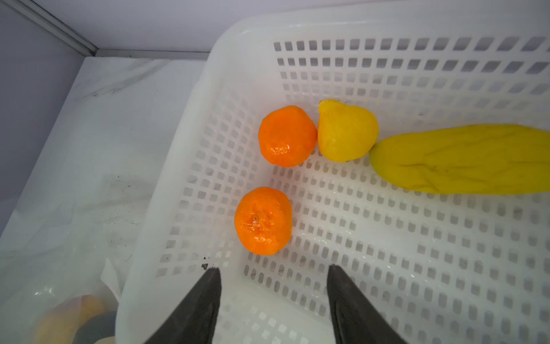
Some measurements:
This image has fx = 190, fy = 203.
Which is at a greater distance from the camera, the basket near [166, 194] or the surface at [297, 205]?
the surface at [297, 205]
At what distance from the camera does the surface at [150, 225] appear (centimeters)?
around 15.1 cm
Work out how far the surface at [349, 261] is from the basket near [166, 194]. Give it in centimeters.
around 17.4 cm
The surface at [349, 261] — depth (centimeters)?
around 18.5 cm
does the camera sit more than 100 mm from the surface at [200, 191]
yes
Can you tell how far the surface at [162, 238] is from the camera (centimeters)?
around 15.2 cm
